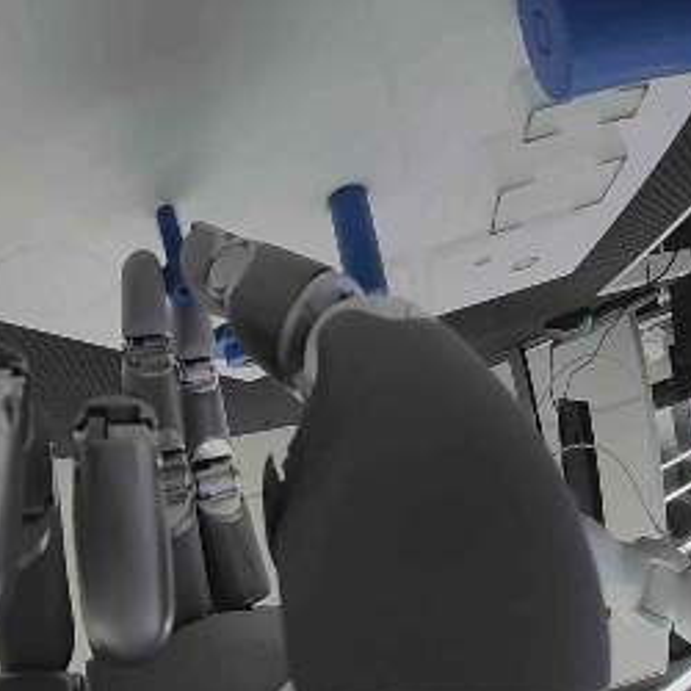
Query: Could you estimate how far point (x=451, y=233) is from the camera?
Result: 22.1 cm
Query: Give me the depth of point (x=427, y=275).
Result: 26.8 cm
Query: Can you tell how far point (x=562, y=382) is from the camera?
Result: 126.3 cm
